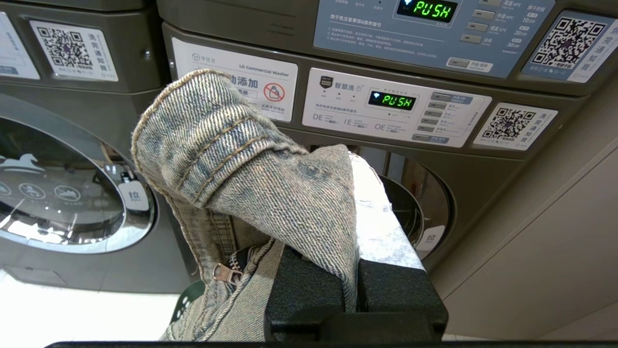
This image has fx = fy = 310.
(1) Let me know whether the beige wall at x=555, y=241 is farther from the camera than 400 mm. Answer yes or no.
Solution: yes
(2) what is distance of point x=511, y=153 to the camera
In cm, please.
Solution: about 57.3 cm
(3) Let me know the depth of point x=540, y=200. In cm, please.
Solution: about 67.0 cm
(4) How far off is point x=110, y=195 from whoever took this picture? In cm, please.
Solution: about 76.5 cm
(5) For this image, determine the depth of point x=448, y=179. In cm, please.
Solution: about 62.4 cm
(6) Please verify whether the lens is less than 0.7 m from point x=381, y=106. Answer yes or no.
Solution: yes
